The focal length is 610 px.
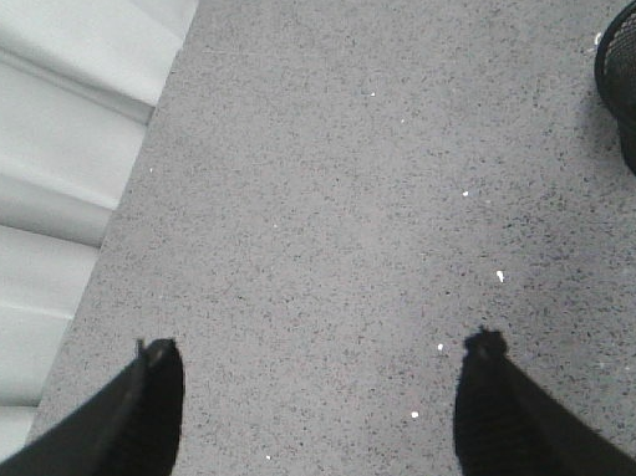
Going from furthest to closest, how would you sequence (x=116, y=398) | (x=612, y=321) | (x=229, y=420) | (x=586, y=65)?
(x=229, y=420), (x=586, y=65), (x=612, y=321), (x=116, y=398)

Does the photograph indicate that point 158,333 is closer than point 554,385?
No

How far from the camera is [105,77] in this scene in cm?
57.8

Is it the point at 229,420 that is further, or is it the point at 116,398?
the point at 229,420

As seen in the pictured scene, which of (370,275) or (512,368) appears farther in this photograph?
(370,275)

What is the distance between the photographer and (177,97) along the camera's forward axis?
0.607 metres

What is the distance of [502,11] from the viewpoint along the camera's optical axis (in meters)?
0.454

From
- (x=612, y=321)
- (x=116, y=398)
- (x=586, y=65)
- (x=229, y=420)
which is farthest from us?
(x=229, y=420)

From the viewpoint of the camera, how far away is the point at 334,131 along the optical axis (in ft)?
1.647

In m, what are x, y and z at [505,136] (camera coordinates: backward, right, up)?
(-0.427, 0.132, 0.071)

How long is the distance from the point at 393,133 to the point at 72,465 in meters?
0.422

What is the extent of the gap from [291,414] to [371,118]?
235 millimetres

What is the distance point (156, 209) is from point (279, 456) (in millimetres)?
257

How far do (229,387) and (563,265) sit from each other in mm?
263

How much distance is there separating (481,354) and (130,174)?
1.813 feet

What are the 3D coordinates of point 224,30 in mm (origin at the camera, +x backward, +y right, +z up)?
(-599, -92, 205)

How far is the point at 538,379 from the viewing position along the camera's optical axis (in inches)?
14.81

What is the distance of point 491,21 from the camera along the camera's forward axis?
0.457m

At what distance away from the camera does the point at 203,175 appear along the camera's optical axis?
561 millimetres

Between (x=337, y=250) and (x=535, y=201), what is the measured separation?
0.148 metres

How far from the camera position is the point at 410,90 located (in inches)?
18.74

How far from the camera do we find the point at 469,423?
4.22 inches

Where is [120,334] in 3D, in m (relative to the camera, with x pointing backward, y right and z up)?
(-0.557, -0.177, -0.087)
